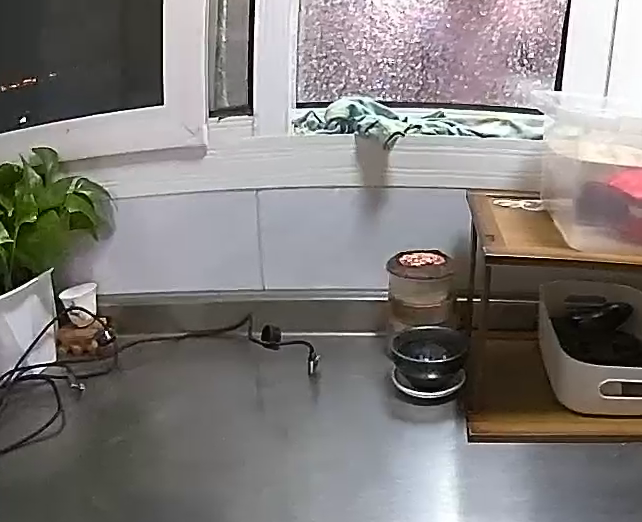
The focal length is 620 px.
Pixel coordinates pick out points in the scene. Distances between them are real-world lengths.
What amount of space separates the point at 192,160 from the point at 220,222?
8.8 centimetres

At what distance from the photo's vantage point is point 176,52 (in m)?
0.714

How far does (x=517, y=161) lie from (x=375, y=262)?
214 millimetres

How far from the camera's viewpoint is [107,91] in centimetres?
74.9

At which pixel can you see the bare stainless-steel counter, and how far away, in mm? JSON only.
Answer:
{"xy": [403, 517], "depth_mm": 475}

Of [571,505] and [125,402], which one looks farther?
[125,402]

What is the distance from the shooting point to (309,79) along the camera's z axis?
0.756m

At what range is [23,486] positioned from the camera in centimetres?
55.6

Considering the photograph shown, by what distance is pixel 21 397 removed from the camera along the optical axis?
2.358 feet

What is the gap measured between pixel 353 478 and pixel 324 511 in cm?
5.0

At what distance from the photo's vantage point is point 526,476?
505mm

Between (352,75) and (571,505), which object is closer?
(571,505)

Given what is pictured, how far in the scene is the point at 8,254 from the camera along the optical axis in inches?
27.28

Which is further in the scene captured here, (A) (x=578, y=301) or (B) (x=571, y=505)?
(A) (x=578, y=301)

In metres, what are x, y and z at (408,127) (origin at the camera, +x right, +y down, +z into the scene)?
(0.096, -0.160, 0.719)

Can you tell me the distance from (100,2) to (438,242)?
1.790 ft

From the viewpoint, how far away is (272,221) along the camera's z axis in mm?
779

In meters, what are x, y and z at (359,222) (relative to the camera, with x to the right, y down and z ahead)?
(0.046, -0.047, 0.762)
